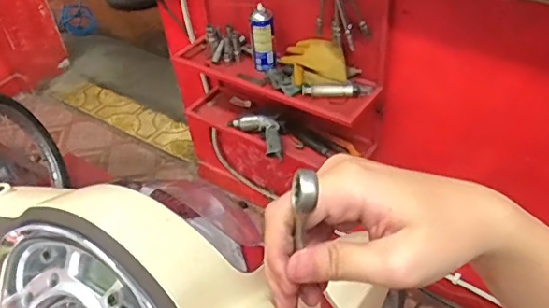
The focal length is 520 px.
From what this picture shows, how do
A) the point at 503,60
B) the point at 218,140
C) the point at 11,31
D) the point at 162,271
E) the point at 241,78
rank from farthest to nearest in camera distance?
the point at 11,31 → the point at 218,140 → the point at 241,78 → the point at 503,60 → the point at 162,271

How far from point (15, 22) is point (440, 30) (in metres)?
2.099

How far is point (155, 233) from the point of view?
16.43 inches

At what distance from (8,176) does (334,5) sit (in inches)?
46.44

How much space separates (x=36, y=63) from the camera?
2617 millimetres

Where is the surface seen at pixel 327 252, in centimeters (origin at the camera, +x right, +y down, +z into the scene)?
(2.8, 5.1, 26.8)

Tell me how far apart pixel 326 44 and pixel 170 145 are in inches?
46.55

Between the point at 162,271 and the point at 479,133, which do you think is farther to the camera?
the point at 479,133

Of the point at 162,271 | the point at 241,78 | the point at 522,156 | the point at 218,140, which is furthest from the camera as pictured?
the point at 218,140

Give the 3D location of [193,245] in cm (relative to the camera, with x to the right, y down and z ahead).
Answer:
(-6.6, 7.4, 42.2)

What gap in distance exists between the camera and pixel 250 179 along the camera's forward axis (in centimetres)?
194.8

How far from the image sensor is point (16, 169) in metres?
1.701

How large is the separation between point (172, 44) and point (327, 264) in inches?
60.72

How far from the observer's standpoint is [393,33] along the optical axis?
1.218 m

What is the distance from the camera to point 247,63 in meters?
1.485

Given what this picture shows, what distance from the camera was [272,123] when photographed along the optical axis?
4.938 ft

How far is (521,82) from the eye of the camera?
1.123 m

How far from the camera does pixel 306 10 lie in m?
1.341

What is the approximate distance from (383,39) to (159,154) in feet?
4.420

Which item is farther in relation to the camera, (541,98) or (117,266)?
(541,98)

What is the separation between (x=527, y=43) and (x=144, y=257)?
3.024 ft

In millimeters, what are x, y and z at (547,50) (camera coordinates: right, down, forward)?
(529, -200, 1013)

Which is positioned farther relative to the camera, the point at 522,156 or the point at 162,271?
the point at 522,156
